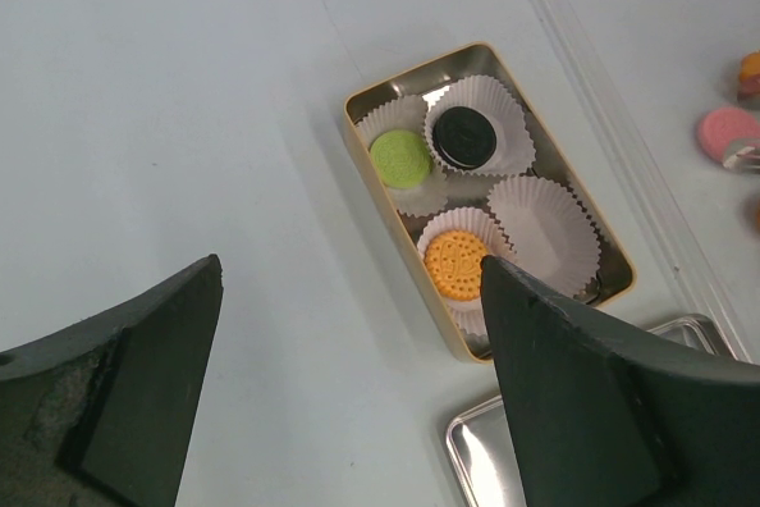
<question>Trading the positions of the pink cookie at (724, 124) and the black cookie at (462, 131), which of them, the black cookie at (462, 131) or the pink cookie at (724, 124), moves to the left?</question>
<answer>The pink cookie</answer>
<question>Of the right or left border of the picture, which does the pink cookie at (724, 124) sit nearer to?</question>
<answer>Right</answer>
